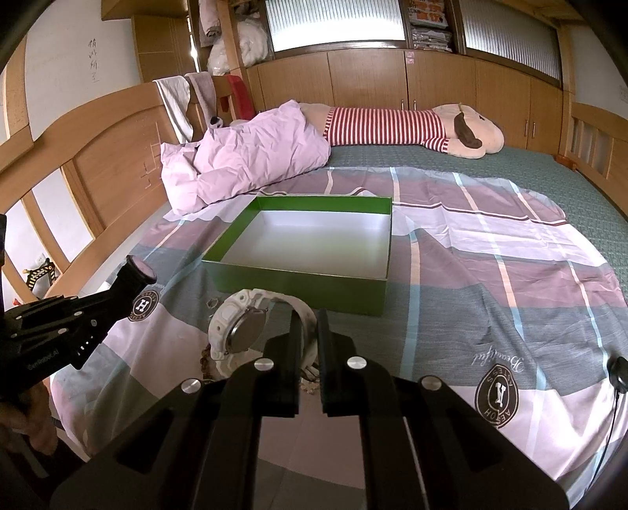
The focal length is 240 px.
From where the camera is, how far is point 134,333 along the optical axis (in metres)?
0.327

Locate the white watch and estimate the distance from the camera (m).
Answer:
(243,325), 0.123 m

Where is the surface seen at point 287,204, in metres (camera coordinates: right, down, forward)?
(-0.047, -0.103, 0.478)

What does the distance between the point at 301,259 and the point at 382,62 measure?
3.599ft

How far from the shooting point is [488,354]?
223 millimetres

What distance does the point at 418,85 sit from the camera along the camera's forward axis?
878mm

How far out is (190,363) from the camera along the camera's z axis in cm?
28.4

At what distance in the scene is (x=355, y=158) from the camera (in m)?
0.801

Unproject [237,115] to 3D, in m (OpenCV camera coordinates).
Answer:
(-0.371, -0.708, 1.039)

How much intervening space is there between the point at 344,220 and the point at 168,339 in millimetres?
375

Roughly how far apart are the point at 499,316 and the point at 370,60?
1.199 m

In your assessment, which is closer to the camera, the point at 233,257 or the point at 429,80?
the point at 233,257

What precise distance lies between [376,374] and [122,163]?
2.568ft

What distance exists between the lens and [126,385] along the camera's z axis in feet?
0.808

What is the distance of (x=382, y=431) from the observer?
4.6 centimetres

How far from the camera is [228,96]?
95.4 cm

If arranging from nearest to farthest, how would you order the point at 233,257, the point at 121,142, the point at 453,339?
1. the point at 453,339
2. the point at 233,257
3. the point at 121,142

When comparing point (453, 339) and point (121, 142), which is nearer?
point (453, 339)
